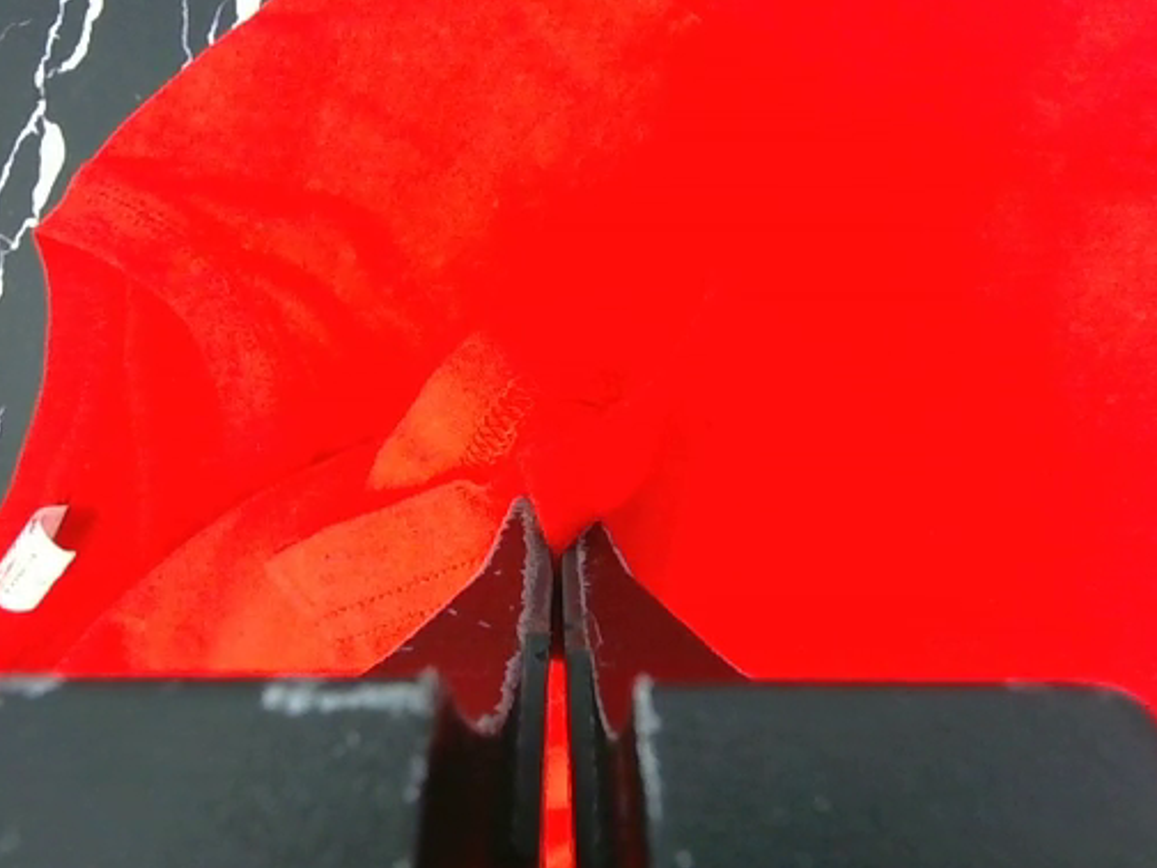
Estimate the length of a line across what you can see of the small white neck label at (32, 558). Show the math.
Actual size ≈ 1.6 cm
Opposite edges: (12, 544), (58, 577)
Apparent size = √((58 − 12)² + (577 − 544)²) = 57 px
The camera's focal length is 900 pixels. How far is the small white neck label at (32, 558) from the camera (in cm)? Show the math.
Depth = focal length × actual size / apparent size = 900 × 1.6 / 57 = 25.3 cm
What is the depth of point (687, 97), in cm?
21.2
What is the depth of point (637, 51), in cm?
21.4
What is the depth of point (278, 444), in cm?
24.4
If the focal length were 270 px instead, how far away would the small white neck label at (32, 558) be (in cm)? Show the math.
Depth = focal length × actual size / apparent size = 270 × 1.6 / 57 = 7.6 cm
